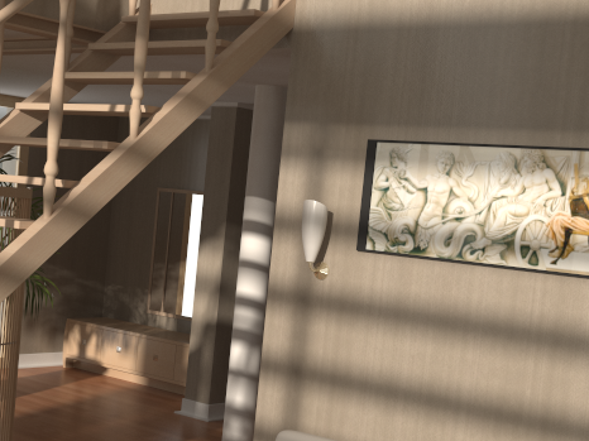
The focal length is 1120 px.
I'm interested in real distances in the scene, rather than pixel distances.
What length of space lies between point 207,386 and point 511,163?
4405 mm

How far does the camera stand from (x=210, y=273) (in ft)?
27.8

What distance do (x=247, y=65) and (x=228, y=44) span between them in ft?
0.40

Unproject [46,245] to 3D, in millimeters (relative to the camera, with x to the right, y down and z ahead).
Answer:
(-936, 94, 4165)

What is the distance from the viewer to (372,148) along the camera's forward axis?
16.2ft

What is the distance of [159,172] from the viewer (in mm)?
10307

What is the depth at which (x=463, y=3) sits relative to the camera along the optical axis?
4.75 metres

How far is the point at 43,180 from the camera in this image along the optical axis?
4.38 meters

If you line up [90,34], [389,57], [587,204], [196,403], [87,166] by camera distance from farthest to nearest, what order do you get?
[87,166]
[196,403]
[90,34]
[389,57]
[587,204]

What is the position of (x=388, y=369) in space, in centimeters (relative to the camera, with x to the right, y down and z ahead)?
(40, 65, 487)

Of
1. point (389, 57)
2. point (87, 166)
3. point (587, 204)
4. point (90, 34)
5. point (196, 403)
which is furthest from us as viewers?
point (87, 166)

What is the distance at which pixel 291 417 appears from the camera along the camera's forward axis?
516 cm

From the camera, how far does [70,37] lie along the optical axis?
17.7 ft

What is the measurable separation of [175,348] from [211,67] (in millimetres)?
4835

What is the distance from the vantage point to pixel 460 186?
15.4 ft

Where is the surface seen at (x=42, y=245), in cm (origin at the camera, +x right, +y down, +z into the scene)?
(-95, 9, 415)

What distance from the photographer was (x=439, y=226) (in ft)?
15.6

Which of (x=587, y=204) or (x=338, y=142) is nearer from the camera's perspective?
(x=587, y=204)

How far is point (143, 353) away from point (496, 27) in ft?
18.6

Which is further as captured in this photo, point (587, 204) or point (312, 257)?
point (312, 257)

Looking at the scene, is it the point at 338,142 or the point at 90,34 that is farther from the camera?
the point at 90,34

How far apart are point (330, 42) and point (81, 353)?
5.67 meters

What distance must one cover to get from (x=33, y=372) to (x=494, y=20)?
632 cm
